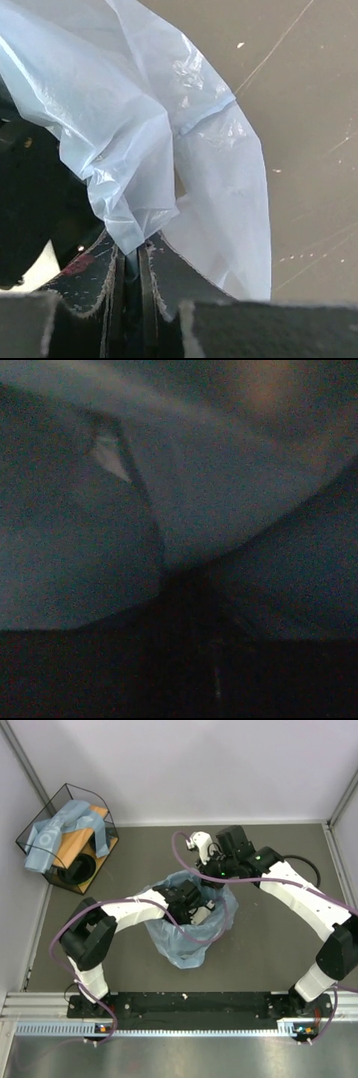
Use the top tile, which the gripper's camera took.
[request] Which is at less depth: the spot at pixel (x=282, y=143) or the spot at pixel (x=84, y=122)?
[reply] the spot at pixel (x=84, y=122)
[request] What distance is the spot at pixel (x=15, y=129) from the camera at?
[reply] 11.2 cm
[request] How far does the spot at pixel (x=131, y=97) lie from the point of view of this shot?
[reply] 11.3 cm
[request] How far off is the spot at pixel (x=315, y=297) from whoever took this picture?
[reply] 36.1 cm
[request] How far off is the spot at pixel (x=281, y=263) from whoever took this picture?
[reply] 35.6 cm
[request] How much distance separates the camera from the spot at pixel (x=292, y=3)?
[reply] 33.8 cm
